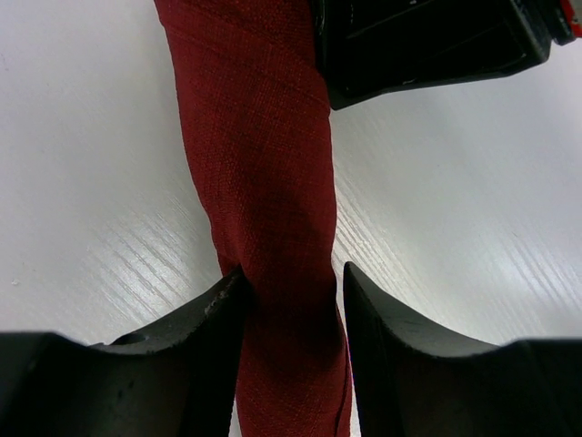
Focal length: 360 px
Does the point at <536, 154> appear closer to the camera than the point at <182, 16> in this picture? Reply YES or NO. NO
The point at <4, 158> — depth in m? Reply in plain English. I'd estimate 0.128 meters.
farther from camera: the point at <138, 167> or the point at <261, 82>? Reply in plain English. Probably the point at <138, 167>.
